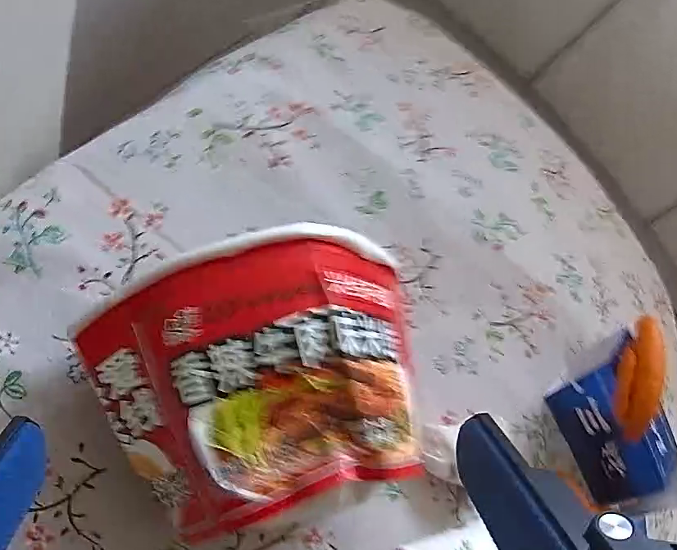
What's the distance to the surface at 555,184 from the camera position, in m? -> 0.400
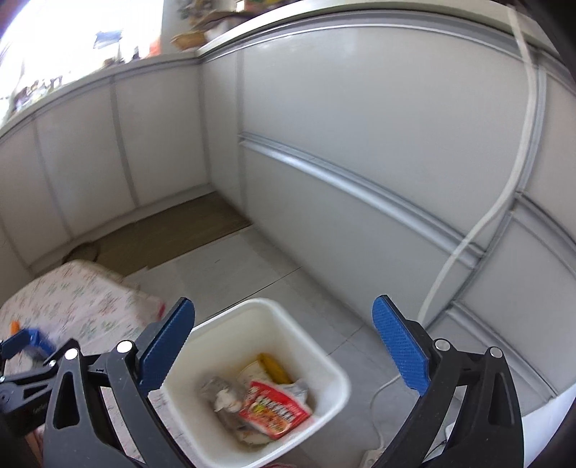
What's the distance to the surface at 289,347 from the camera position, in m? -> 0.353
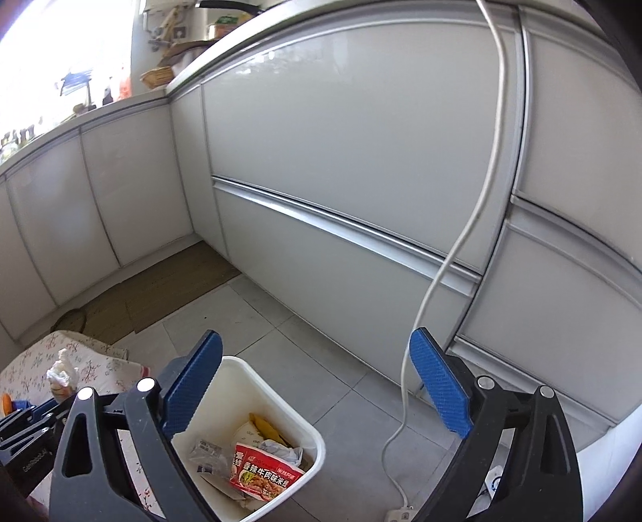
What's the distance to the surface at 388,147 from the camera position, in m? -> 0.272
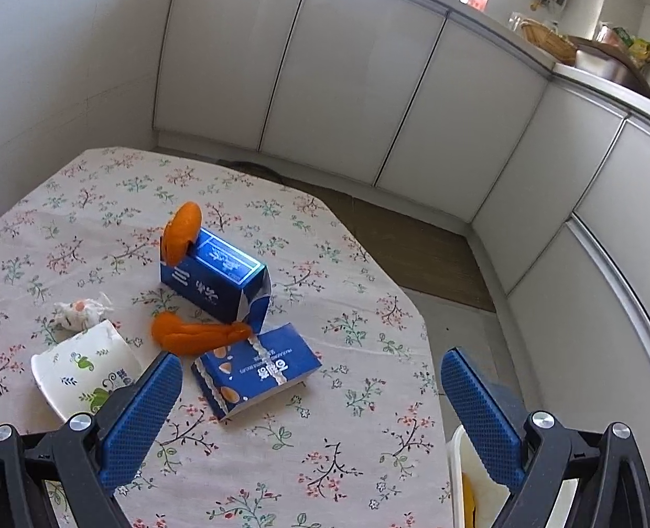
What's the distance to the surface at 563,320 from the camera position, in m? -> 0.595
